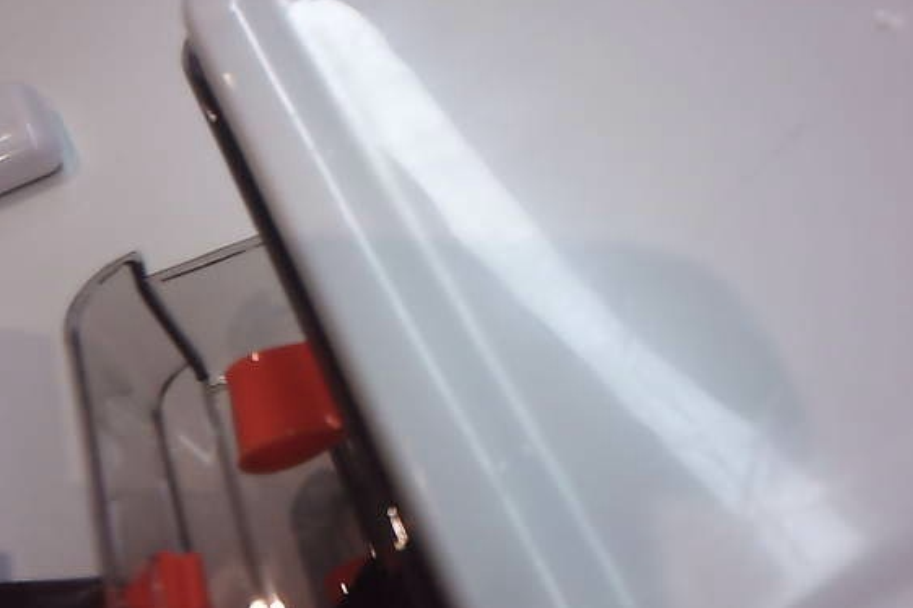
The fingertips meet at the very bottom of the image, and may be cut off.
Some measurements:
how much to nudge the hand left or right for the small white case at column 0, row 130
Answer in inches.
Roughly 7.4 in to the left.

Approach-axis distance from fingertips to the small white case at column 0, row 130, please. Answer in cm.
Around 23.3 cm to go.

